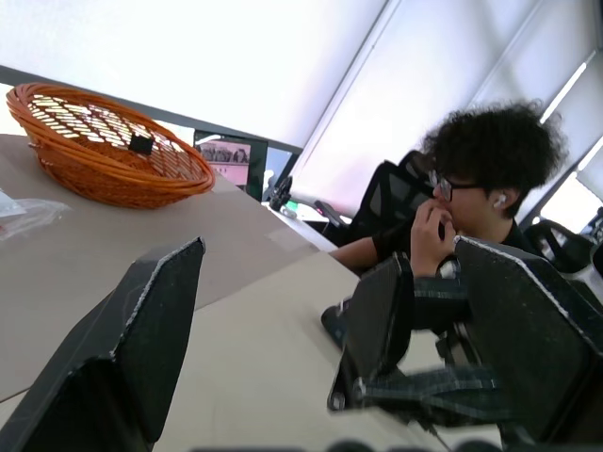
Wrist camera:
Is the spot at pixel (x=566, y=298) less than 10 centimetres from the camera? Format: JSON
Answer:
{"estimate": true}
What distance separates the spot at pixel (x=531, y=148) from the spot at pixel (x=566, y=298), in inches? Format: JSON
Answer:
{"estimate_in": 31.1}
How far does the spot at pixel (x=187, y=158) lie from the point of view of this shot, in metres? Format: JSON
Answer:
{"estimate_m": 0.653}
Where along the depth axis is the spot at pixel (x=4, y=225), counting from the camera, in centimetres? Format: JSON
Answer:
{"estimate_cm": 33.5}
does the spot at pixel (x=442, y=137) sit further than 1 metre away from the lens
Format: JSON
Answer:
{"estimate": false}
